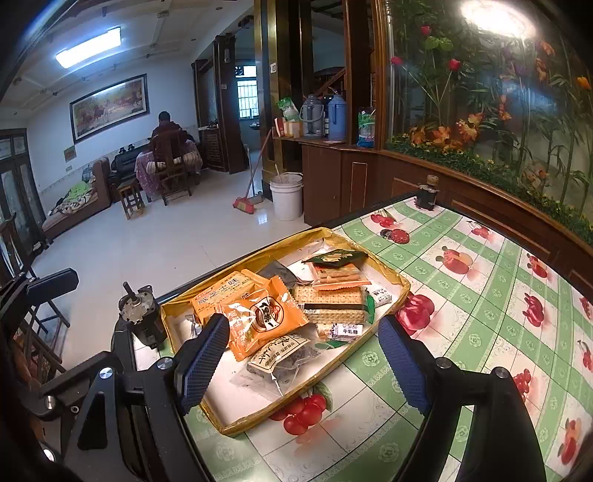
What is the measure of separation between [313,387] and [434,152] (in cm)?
132.6

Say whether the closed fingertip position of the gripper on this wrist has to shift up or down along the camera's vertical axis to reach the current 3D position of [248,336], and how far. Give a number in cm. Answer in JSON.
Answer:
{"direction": "down", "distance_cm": 4.5}

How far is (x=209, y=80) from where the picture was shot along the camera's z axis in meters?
3.21

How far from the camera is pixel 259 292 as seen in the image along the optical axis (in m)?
0.24

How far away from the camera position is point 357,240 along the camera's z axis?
1.431 feet

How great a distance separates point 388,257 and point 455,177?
3.208 feet

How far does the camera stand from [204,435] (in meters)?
0.16

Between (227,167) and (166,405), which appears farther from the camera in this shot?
(227,167)

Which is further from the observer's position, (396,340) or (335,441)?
(335,441)

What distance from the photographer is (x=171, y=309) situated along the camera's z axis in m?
0.26

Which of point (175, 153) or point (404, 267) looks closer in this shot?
point (404, 267)

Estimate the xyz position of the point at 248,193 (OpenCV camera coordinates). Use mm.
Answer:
(-619, -717, 2518)

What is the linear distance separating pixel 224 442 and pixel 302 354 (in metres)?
0.13

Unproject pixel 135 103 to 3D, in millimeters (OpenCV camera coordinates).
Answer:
(-3357, -3058, 2873)

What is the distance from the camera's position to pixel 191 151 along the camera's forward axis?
2.69m

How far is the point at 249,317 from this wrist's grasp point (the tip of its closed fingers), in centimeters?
11.3

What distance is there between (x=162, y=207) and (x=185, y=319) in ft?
9.73

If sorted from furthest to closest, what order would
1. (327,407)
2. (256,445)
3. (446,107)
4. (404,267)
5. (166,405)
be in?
1. (446,107)
2. (404,267)
3. (327,407)
4. (256,445)
5. (166,405)

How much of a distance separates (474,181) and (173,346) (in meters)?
1.31

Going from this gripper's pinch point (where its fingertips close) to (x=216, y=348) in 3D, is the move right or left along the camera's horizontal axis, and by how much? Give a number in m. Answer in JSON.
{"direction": "left", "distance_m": 0.040}

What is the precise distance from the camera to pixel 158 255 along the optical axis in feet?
5.58

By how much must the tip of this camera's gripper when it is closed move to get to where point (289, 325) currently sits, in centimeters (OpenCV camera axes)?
(-1.5, 3.5, 9.8)

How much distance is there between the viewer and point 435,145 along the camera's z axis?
102.3cm

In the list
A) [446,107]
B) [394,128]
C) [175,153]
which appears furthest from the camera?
[175,153]

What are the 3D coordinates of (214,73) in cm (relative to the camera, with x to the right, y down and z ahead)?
(-138.6, -285.3, 253.7)

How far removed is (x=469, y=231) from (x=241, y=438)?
607mm

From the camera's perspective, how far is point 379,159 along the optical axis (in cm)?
131.8
